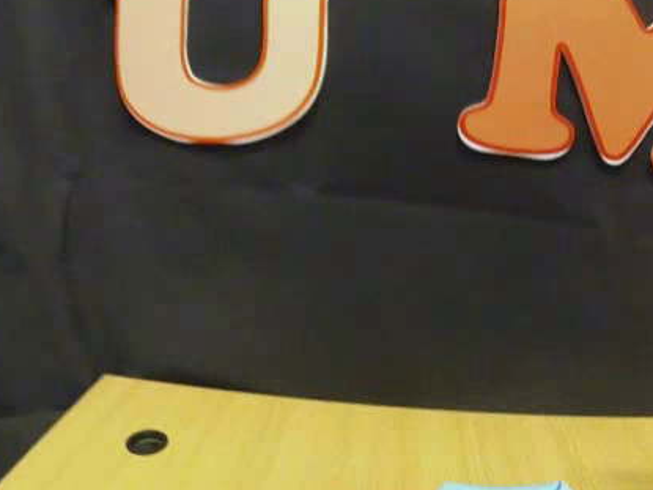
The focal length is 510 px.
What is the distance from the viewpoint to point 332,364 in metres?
0.637

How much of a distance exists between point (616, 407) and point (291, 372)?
467 mm

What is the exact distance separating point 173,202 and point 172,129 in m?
0.102

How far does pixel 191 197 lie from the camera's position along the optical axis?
593mm

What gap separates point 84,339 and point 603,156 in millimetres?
755

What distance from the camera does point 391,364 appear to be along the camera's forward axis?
62.1 cm

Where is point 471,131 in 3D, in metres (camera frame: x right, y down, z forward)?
(0.146, -0.136, 0.494)

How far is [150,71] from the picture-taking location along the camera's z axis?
552 millimetres

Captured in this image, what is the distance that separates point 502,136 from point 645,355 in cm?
37.6

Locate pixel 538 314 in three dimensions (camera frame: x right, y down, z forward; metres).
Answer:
(0.253, 0.086, 0.556)

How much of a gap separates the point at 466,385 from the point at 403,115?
1.274 feet

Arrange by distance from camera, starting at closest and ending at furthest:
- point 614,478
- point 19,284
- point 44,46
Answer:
1. point 614,478
2. point 44,46
3. point 19,284

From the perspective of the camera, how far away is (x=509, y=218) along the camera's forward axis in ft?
1.704

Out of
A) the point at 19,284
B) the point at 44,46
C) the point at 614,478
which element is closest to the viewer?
the point at 614,478

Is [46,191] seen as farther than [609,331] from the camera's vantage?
Yes

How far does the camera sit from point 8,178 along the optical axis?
640mm

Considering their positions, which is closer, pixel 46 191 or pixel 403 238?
pixel 403 238

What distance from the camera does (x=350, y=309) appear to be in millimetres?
601

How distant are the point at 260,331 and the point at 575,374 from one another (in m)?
0.422

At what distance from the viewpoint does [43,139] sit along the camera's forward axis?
61.5 centimetres

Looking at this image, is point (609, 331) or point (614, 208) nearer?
point (614, 208)

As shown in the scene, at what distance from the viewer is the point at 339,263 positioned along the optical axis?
1.908ft

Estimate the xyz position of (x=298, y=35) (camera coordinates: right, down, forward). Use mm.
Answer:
(-30, -259, 502)
